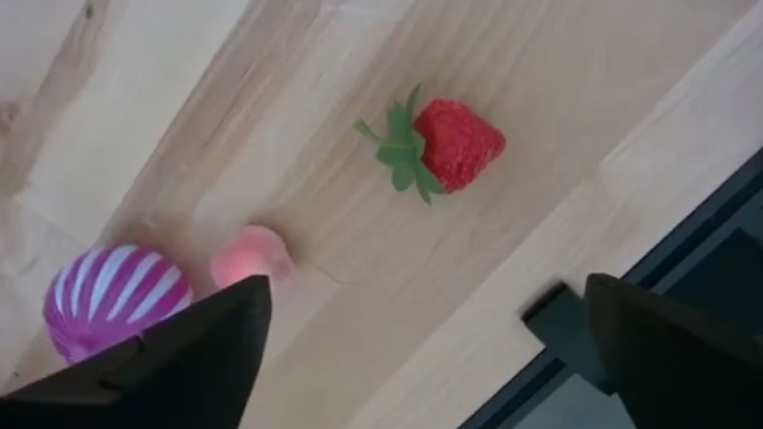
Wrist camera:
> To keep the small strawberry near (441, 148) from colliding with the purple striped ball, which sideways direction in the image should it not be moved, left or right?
left
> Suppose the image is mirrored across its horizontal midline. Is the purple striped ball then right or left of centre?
left
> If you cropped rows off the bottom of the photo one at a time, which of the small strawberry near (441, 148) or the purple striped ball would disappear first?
the purple striped ball
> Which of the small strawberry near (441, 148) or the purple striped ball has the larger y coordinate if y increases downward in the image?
the purple striped ball
